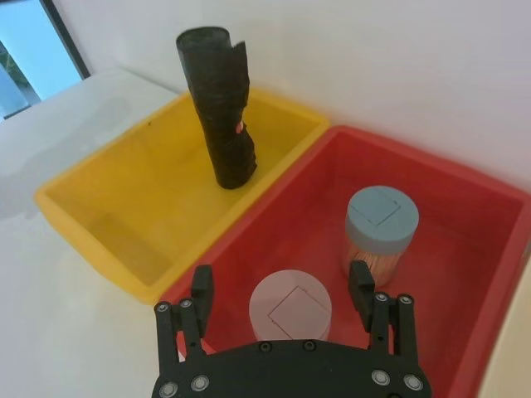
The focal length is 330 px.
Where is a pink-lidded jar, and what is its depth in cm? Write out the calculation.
Pixel: (290, 308)
Edges: (249, 305), (331, 304)
Span in pixels = √((331 − 249)² + (305 − 304)²) = 82 px
Physical span ≈ 5.3 cm
Distance = focal length × physical span ÷ span in pixels = 330 × 5.3 ÷ 82 = 21.3 cm
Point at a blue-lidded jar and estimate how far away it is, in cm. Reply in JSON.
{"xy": [380, 225], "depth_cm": 24.3}
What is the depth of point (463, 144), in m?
0.30
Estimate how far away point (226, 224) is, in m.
0.28
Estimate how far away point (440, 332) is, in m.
0.28
